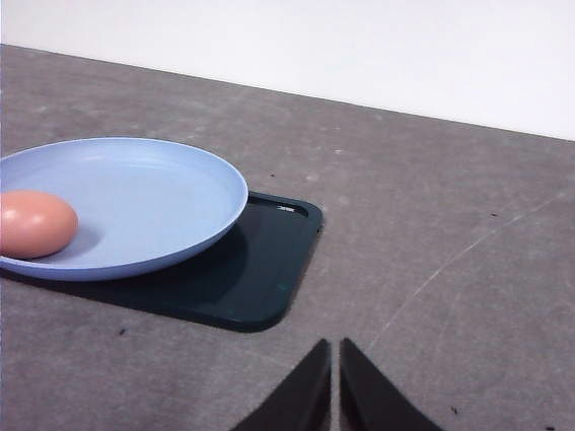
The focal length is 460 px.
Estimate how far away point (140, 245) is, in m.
0.331
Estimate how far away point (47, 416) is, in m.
0.223
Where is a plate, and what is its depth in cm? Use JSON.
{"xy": [152, 200], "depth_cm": 38.2}
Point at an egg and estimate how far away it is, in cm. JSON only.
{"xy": [39, 223], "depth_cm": 28.7}
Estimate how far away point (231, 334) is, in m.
0.283
